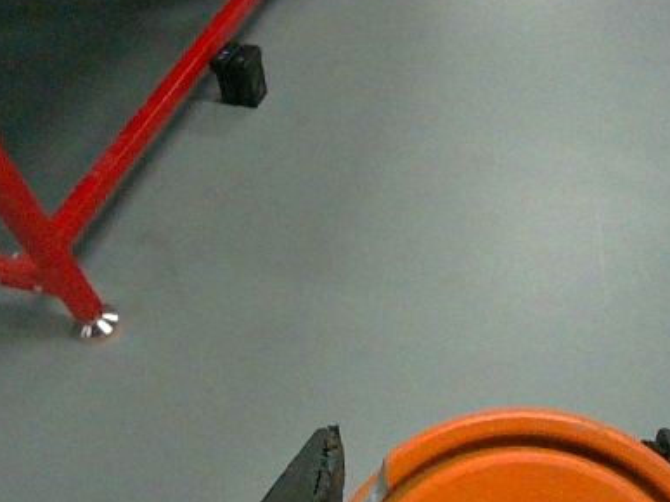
How far is point (x=142, y=324) from me, looking through this camera? Tell me briefly.
Approximately 4.4 ft.
Can you tell if point (x=28, y=194) is closer to the camera than point (x=411, y=476)?
nope
What depth does the camera see point (x=28, y=281) at? Tell me briefly.
4.1 ft from the camera.
How far off is point (x=104, y=312) from whoever took this picture? Tell me briefly.
That's 4.4 ft.
Compared with point (x=450, y=426), is point (x=255, y=83) closer to the camera?
nope
Point (x=255, y=83) to point (x=411, y=476), how far? Tell me briefly.
5.8 ft
